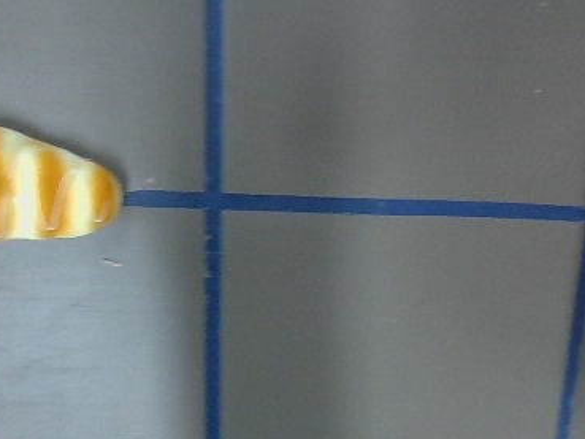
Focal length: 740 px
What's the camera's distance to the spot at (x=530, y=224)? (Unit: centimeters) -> That's 47 centimeters.
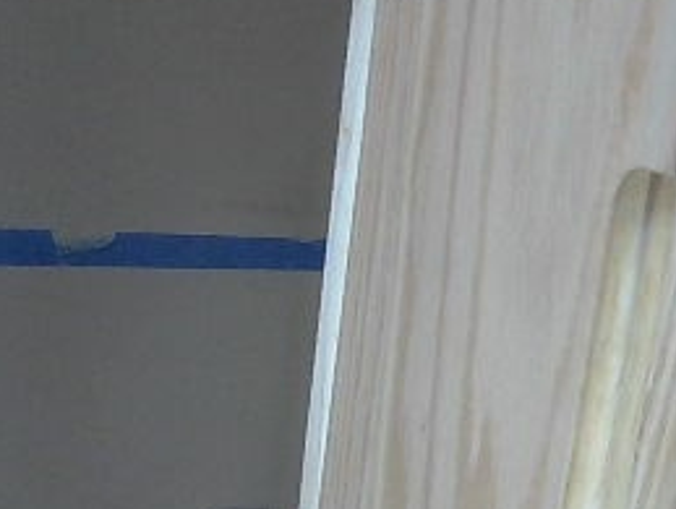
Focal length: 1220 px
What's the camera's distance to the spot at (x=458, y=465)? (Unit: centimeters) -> That's 28 centimeters.
